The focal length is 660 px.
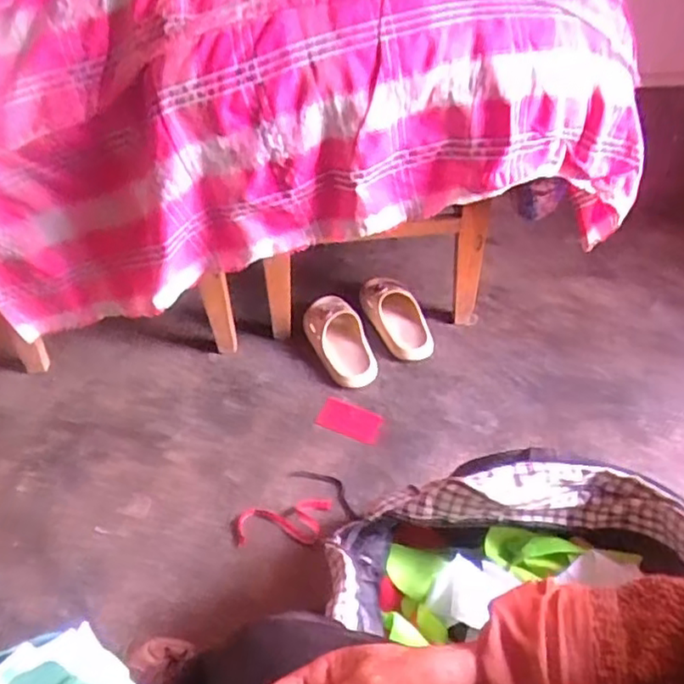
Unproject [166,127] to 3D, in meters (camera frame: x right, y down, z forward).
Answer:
(-0.220, -0.269, 0.825)

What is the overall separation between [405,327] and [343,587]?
595 millimetres

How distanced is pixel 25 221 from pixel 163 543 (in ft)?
1.676

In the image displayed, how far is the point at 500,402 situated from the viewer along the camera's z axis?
1.111 m

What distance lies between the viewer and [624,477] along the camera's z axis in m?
0.784

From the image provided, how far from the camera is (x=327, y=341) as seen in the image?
3.819 feet

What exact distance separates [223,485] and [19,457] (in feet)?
1.099

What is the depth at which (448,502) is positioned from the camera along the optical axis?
0.766m

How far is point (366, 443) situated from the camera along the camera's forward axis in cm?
105.3

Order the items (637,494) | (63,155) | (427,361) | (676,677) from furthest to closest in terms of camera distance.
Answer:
(427,361) → (63,155) → (637,494) → (676,677)

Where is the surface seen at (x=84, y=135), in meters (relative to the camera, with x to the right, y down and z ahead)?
(-0.343, -0.275, 0.876)

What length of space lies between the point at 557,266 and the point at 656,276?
0.693ft

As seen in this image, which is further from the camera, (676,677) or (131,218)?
(131,218)

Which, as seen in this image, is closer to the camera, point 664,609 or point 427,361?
point 664,609

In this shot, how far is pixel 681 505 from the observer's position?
73.9cm

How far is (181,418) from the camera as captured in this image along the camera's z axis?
1.094 m

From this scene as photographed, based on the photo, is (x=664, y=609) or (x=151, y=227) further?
(x=151, y=227)

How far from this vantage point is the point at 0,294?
1.044 meters

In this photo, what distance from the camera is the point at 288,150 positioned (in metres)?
0.841

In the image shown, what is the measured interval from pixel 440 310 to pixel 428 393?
0.788 feet

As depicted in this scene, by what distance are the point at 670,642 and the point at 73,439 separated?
0.944 metres

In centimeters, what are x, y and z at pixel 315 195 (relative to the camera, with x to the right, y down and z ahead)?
(-3.6, -19.7, 88.3)

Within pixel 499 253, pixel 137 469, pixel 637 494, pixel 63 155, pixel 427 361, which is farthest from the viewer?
pixel 499 253
